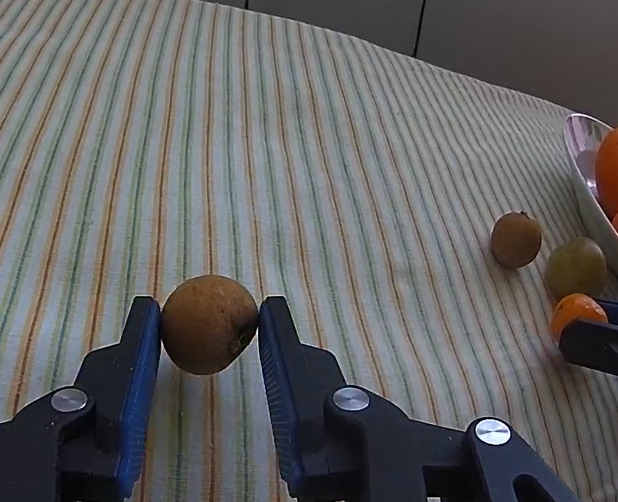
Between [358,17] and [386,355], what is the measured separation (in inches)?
17.34

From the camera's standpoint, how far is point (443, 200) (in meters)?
0.228

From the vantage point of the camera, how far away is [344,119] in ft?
0.786

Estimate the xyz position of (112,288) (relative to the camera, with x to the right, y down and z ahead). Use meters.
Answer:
(-0.062, 0.013, 0.140)

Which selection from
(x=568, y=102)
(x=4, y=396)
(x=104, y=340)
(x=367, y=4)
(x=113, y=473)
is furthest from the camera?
(x=568, y=102)

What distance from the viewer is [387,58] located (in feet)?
0.996

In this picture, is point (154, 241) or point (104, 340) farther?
point (154, 241)

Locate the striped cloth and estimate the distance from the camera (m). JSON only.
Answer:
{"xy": [36, 141], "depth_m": 0.162}

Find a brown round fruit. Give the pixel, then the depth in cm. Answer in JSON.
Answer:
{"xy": [210, 324], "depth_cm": 11.2}

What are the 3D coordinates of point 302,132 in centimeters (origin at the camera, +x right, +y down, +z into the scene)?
(-0.2, -5.7, 22.2)

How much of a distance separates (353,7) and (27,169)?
1.418 ft

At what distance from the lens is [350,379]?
14.9cm

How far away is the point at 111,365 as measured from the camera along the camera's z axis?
8.7 cm

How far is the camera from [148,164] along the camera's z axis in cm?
17.6

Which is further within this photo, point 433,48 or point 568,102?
point 568,102

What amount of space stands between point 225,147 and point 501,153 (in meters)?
0.183

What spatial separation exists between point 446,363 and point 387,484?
111 mm

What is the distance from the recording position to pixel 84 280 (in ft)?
0.454

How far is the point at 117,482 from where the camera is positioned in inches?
2.55
